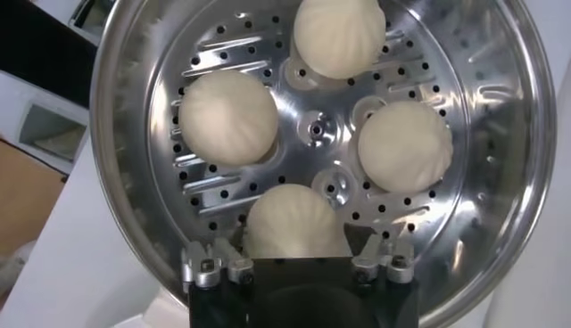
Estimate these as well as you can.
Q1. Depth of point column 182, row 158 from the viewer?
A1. 24.2 cm.

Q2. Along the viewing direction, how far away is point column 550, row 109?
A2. 19.5 cm.

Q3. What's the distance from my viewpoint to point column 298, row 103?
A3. 25.4 cm.

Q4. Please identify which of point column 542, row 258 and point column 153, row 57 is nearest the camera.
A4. Point column 153, row 57.

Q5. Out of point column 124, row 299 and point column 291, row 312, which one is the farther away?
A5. Point column 124, row 299.

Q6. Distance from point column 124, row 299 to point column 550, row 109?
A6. 46.5 cm.

